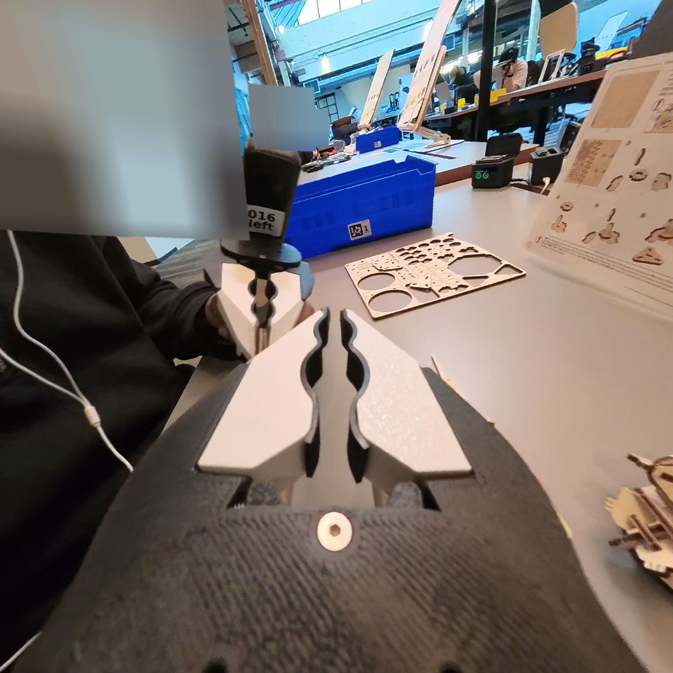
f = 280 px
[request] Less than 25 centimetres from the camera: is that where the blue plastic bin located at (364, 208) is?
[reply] No
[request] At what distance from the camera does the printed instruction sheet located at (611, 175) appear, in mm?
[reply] 260 millimetres
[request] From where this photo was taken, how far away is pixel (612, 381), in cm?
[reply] 19.8 centimetres
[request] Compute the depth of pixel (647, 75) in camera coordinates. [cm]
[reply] 23.2 centimetres
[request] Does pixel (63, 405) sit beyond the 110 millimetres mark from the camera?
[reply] Yes
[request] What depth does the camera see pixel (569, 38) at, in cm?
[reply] 184.3 centimetres
